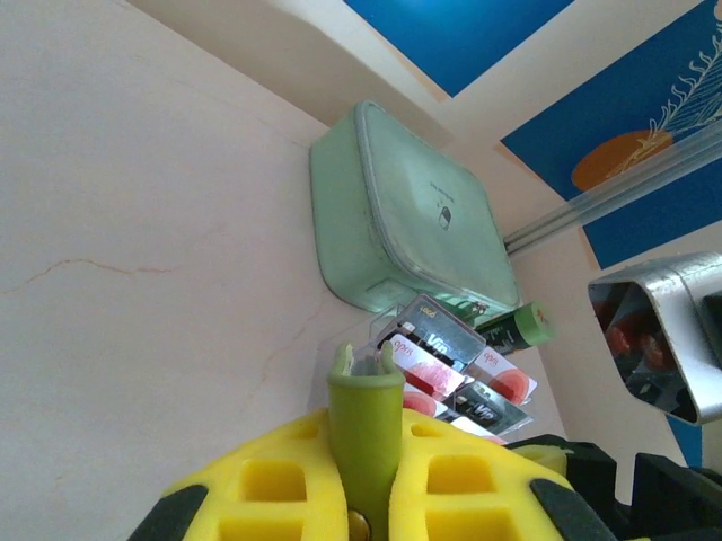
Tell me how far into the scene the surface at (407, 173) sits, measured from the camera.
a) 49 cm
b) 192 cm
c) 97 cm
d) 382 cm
a
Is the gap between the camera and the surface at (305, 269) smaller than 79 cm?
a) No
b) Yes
b
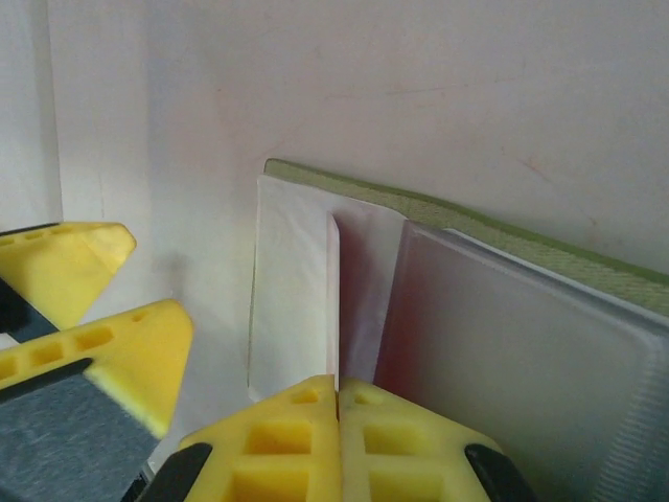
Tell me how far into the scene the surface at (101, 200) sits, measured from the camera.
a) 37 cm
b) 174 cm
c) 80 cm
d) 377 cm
a
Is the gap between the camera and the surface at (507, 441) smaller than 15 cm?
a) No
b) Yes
b
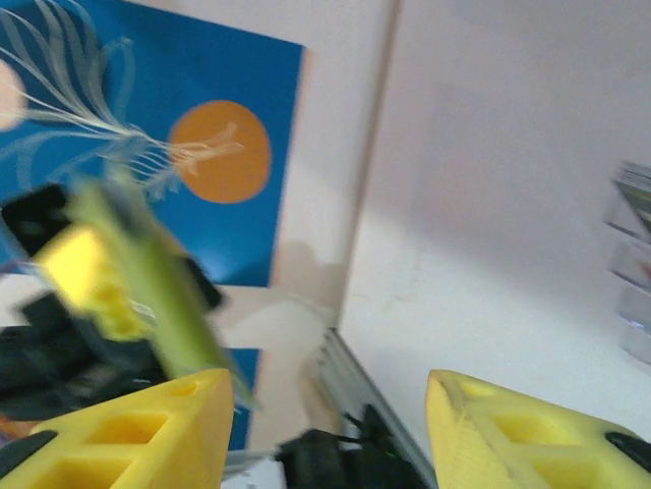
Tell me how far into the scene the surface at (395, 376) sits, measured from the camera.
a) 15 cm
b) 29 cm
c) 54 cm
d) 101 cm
c
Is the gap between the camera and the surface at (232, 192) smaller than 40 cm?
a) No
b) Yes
a
